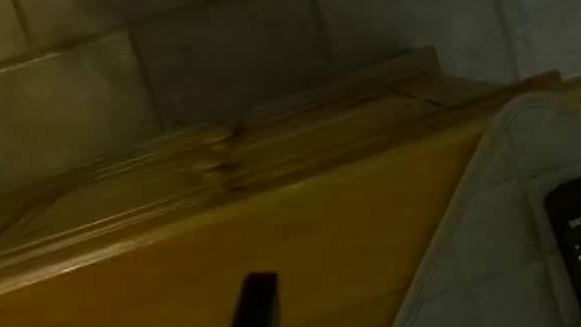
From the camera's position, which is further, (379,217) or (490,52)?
(490,52)

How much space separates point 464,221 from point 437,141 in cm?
5.2

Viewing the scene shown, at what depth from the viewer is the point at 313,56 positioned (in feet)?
4.268

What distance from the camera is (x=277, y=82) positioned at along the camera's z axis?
1.302 m

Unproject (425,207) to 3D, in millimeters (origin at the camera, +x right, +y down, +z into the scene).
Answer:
(84, 27, 455)

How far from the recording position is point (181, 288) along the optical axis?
17.85 inches

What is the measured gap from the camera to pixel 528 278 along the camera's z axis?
18.13 inches

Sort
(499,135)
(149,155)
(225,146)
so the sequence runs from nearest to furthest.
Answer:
(499,135), (225,146), (149,155)

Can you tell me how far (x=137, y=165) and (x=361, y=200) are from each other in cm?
68.5

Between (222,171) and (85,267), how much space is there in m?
0.396

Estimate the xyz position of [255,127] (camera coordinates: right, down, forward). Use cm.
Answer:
(-4.9, -5.1, 108.9)

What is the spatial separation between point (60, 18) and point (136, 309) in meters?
0.915

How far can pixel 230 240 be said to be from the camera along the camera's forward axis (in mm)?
452

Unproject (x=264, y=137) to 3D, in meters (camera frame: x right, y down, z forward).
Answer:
(-0.034, -0.034, 0.984)

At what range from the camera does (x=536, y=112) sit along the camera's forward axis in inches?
17.50

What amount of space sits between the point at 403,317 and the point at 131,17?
0.937 m

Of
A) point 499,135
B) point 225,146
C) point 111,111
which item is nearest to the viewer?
point 499,135

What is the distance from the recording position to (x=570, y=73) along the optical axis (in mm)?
1349

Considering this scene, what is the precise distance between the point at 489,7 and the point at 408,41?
6.20 inches

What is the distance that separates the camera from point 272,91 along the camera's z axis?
4.276 ft

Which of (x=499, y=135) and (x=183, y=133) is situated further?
(x=183, y=133)

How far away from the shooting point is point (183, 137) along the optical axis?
123.2 centimetres
